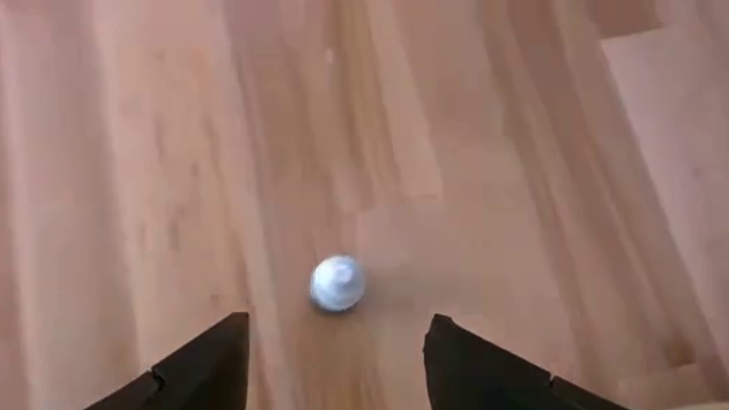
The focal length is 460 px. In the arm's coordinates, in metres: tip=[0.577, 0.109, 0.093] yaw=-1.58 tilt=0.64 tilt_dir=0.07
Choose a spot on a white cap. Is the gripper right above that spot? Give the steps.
White cap: pixel (336, 281)
Going straight down, the gripper lands at: (341, 360)
Offset right in the image ≈ -0.002 m
Offset up in the image ≈ 0.020 m
Image right, in the arm's axes = (cos(yaw), sin(yaw)) = (cos(-1.58), sin(-1.58)) = (-0.009, -1.000)
Image up, in the arm's axes = (-sin(yaw), cos(yaw)) = (1.000, -0.009)
Move = offset right × image right + offset up × image up = -0.002 × (-0.009, -1.000) + 0.020 × (1.000, -0.009) = (0.020, 0.002) m
New position = tip + move = (0.577, 0.109) + (0.020, 0.002) = (0.597, 0.111) m
Length of the move = √(0.020² + 0.002²) = 0.02010 m
Lined up (within 0.02 m)? 0.02010 ≥ 0.02, so no
